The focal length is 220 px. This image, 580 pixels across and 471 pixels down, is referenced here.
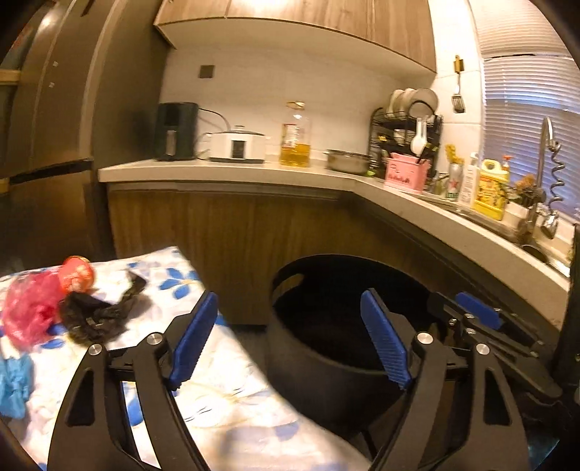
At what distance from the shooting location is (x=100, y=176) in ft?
1.98

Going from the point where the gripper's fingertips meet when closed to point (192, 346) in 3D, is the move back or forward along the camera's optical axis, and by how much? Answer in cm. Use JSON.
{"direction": "back", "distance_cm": 5.4}

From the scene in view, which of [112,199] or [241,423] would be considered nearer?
[241,423]

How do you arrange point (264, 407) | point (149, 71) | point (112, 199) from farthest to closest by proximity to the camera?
point (149, 71) → point (112, 199) → point (264, 407)

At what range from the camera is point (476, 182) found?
0.65 meters

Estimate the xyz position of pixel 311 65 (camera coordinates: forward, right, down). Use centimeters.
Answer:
(106.1, 13.9, -103.7)

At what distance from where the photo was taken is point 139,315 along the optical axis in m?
0.25

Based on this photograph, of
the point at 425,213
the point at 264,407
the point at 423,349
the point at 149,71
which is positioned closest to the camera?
the point at 423,349

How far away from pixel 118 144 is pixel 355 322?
1.07m

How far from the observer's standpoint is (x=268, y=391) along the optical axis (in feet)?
0.64

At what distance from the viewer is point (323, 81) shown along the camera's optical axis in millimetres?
1110

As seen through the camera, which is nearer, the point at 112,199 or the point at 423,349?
the point at 423,349

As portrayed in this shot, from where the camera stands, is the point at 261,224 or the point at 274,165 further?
the point at 274,165

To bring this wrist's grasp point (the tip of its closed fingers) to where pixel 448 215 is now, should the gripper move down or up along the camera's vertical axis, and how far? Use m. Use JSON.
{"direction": "up", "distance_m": 0.078}

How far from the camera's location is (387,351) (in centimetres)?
8.0

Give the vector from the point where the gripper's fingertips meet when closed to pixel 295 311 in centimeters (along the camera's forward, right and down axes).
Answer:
(20.0, 1.1, 7.9)

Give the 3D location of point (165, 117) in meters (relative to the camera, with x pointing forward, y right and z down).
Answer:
(0.846, -0.590, -0.574)

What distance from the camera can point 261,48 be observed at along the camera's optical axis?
0.97 metres

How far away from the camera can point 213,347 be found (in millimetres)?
239

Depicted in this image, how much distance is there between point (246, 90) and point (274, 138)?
0.35m

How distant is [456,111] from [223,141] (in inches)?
45.85

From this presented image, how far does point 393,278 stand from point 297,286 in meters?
0.15

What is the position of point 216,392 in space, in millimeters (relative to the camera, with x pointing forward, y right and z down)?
(177, -72, 156)

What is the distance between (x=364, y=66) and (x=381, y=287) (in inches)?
56.61

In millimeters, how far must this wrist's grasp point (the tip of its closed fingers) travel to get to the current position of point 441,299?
123

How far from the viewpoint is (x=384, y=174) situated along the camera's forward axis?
116.9cm

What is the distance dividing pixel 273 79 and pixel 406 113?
76.5 centimetres
